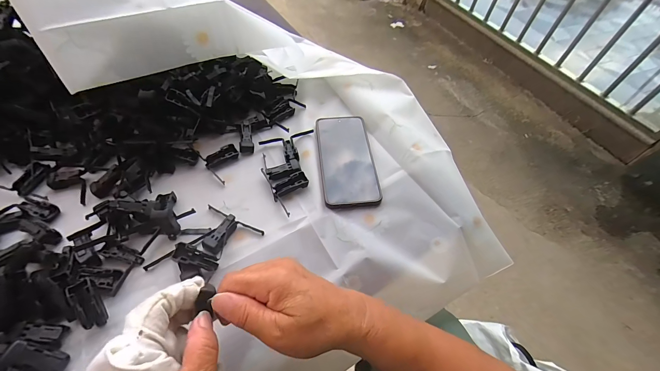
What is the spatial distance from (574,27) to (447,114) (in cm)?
86.1

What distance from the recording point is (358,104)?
0.492 m

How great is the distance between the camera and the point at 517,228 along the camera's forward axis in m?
1.005

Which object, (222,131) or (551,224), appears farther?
(551,224)

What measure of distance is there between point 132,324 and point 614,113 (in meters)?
1.677

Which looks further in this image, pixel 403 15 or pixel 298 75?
pixel 403 15

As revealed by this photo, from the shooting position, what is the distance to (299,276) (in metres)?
0.234

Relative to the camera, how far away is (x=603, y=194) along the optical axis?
111.1 centimetres

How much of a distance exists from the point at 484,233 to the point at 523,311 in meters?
0.627

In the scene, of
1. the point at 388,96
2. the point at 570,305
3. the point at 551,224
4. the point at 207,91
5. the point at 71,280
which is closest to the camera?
the point at 71,280

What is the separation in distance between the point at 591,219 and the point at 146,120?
1373 millimetres

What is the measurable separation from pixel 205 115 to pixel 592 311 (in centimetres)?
112.9

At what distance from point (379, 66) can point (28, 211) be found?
4.623ft

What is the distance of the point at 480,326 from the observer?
22.83 inches

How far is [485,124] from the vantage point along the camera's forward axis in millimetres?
1340

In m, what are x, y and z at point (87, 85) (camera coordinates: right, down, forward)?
(-0.271, -0.112, 0.330)

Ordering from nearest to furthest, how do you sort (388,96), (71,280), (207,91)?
(71,280) < (207,91) < (388,96)

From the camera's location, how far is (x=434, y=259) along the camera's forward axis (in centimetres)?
34.8

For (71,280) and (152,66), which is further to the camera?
(152,66)

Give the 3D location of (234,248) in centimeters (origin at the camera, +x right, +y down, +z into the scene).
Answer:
(-11.4, 7.6, 35.3)

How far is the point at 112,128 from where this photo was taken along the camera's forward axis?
424 mm

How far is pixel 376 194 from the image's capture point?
0.402 metres

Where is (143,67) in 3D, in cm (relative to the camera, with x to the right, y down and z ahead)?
(-22.9, -14.6, 36.3)
